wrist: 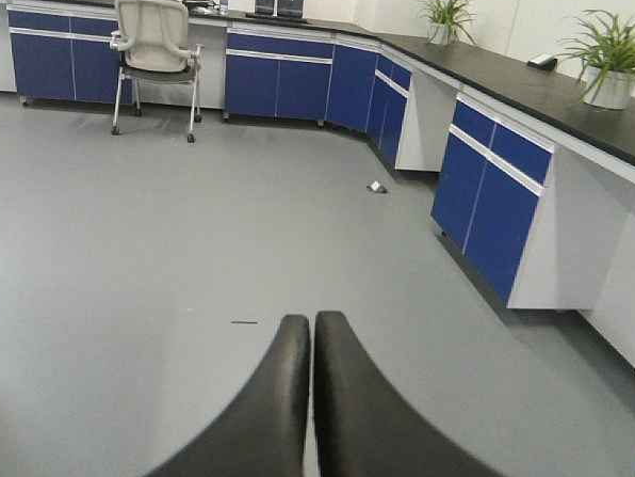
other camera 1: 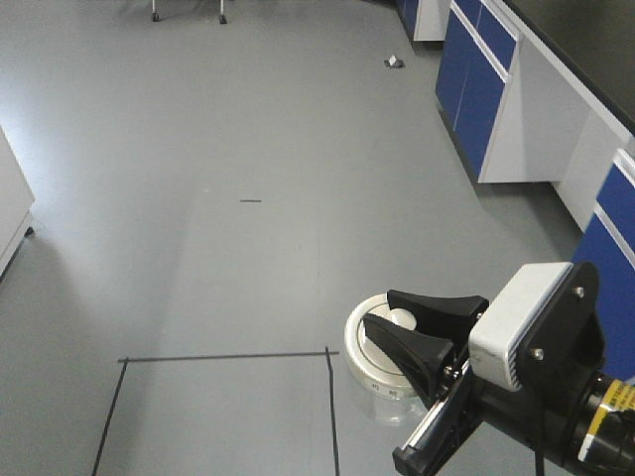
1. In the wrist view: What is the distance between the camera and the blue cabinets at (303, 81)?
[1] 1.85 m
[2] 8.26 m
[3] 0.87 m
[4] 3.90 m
[4]
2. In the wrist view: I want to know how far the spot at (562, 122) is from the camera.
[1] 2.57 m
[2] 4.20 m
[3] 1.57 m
[3]
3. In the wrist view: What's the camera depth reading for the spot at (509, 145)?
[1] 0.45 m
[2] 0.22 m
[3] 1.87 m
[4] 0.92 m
[3]
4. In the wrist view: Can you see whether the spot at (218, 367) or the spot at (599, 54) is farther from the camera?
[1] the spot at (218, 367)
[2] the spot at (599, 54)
[2]
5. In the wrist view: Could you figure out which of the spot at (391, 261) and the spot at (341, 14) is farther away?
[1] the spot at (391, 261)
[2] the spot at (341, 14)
[2]
